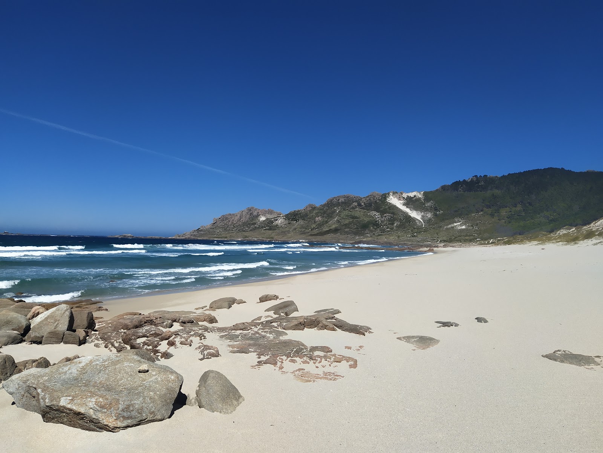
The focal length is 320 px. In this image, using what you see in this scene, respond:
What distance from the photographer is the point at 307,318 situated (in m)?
8.22

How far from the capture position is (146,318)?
26.3 feet

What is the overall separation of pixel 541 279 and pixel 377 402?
44.4 feet

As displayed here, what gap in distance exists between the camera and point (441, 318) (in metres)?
8.87

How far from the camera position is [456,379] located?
4.96m

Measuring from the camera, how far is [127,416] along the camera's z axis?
3566mm

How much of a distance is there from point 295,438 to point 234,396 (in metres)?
1.08

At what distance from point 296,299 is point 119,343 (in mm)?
6846

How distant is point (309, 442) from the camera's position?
344cm

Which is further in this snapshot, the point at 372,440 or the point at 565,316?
the point at 565,316

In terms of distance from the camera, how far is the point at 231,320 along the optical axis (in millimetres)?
9406

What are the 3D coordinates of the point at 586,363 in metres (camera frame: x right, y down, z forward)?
(4.70, 2.26, 5.29)

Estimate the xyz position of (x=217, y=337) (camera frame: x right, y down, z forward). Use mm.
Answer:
(-1900, 2495, 7230)

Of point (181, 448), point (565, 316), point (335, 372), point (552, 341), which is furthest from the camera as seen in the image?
point (565, 316)

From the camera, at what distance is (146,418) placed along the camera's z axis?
3660mm

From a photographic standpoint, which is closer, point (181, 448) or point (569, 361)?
point (181, 448)

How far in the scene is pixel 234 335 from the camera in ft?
24.3

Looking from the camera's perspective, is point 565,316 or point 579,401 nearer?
point 579,401

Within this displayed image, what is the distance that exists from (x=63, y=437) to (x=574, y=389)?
21.2 ft

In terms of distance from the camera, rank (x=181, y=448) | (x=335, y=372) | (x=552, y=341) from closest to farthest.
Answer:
(x=181, y=448) < (x=335, y=372) < (x=552, y=341)

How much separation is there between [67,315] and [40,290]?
11.8 meters

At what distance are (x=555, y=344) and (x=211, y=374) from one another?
6578 millimetres

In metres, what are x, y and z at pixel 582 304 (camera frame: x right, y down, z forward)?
(7.97, 2.21, 9.09)
